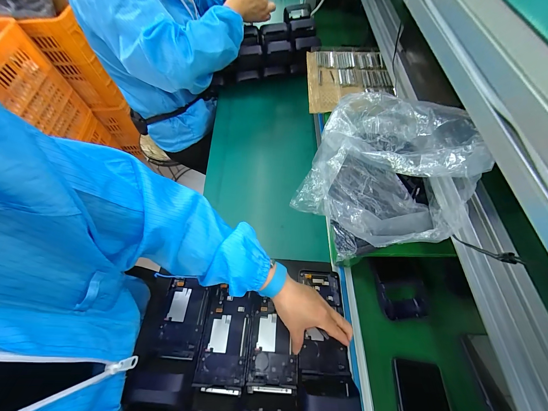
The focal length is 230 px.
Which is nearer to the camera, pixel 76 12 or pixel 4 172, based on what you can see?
pixel 4 172

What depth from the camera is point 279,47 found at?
66.4cm

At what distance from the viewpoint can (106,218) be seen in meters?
0.23

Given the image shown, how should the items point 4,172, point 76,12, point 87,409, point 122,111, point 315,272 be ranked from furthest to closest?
point 122,111 → point 76,12 → point 315,272 → point 87,409 → point 4,172

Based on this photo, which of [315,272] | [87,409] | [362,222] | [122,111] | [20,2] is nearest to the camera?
[87,409]

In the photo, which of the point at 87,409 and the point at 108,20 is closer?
the point at 87,409

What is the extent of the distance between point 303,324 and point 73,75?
4.750 feet

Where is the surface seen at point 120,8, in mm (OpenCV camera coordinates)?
(-322, -412, 483)

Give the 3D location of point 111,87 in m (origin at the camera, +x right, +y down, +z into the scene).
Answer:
(-0.804, -0.582, 1.140)

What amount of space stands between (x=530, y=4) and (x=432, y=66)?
0.41 metres

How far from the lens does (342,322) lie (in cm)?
37.9

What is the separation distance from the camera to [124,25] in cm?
48.3

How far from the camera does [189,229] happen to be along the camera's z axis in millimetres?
314

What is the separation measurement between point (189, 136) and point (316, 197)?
2.208 ft

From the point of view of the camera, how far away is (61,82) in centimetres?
108.4

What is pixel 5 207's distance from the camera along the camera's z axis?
15.8cm

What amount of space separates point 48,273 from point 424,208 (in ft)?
1.54

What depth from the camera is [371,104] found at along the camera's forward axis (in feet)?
1.08

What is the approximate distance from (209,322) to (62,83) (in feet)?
4.46

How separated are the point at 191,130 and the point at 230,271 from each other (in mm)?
692

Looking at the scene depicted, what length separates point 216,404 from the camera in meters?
0.34

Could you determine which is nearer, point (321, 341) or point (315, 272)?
point (321, 341)

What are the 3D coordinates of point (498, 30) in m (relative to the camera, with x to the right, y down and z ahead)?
(0.319, -0.248, 0.328)
